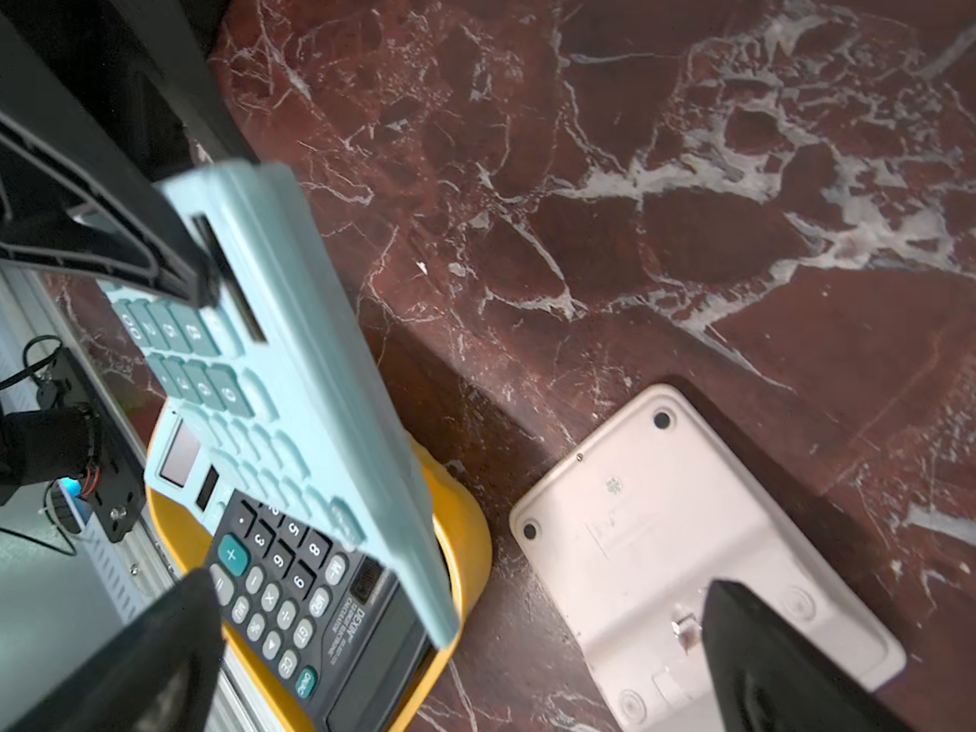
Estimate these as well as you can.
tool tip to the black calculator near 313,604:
0.227 meters.
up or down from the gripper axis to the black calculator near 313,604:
Down.
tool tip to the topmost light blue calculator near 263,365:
0.079 meters.
